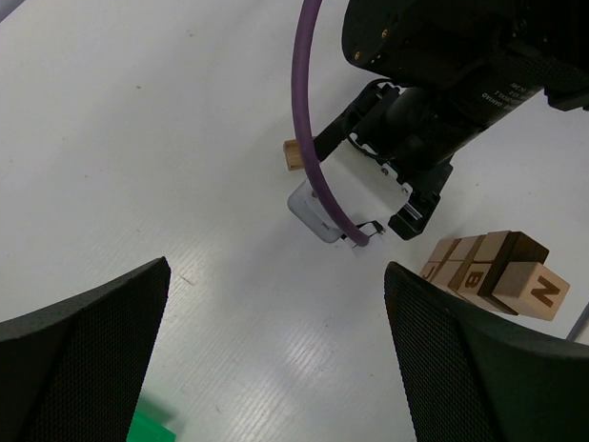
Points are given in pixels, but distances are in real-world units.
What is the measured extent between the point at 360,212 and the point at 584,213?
1.271 ft

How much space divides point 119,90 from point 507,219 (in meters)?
0.459

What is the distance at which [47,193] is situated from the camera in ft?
1.210

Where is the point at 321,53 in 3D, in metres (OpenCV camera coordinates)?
(0.031, -0.191, 0.425)

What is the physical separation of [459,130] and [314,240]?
0.668 ft

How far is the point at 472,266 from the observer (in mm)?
327

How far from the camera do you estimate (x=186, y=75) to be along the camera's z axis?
0.400 meters

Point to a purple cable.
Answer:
[300, 83]

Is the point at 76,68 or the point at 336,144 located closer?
the point at 336,144

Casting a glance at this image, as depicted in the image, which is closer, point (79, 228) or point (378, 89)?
point (378, 89)

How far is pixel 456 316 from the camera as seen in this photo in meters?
0.090

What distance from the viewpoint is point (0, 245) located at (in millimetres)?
358

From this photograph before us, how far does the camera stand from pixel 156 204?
382 millimetres

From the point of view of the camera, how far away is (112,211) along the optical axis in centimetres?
37.6

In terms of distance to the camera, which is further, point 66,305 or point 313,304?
point 313,304

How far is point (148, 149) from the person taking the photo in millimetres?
387

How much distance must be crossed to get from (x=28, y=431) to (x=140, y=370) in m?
0.050

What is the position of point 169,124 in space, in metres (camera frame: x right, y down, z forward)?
(-0.133, -0.102, 0.392)
